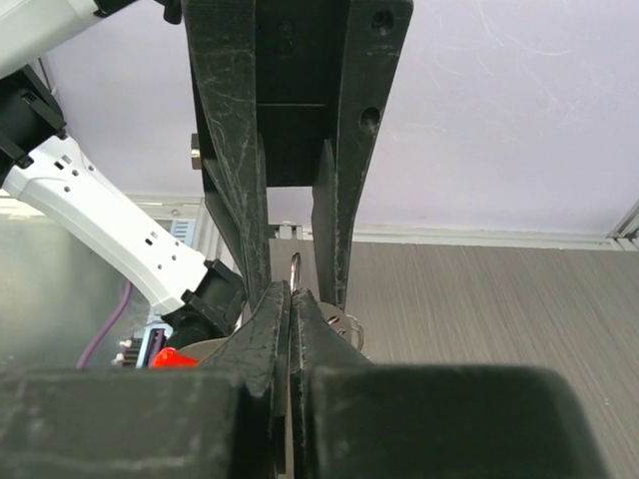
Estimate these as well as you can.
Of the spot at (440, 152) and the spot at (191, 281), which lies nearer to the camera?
The nearer one is the spot at (191, 281).
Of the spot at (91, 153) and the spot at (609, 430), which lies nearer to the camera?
The nearer one is the spot at (609, 430).
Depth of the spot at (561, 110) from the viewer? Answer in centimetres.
About 68 cm from the camera.
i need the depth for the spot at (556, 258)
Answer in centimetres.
75 cm from the camera.
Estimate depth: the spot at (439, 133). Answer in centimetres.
It's roughly 70 cm from the lens.
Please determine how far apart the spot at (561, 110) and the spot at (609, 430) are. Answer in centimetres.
About 45 cm apart.
